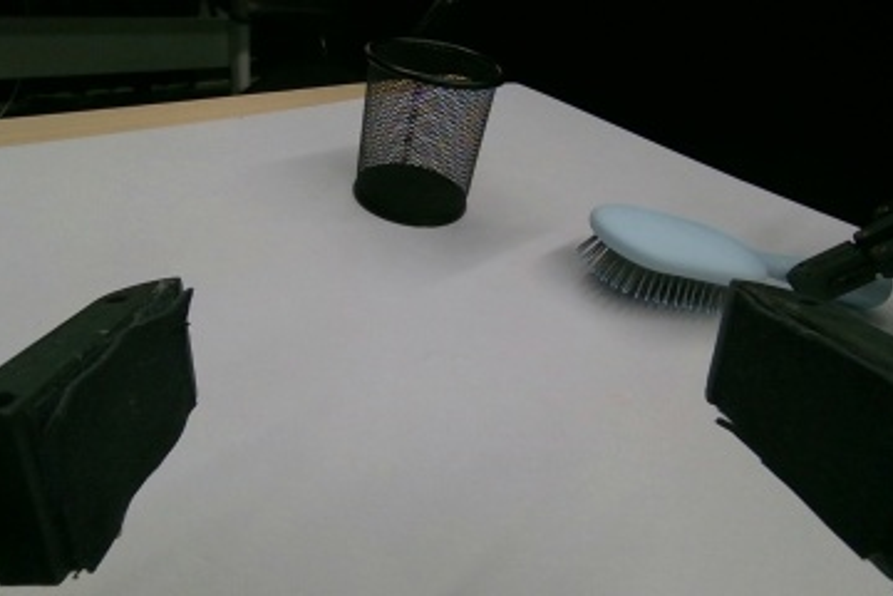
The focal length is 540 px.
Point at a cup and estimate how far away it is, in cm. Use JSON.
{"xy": [432, 80], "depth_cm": 30.2}
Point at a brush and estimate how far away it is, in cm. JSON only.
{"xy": [658, 257], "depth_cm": 30.6}
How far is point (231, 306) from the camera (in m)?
0.272
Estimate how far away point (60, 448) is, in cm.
5.9
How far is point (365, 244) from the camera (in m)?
0.338
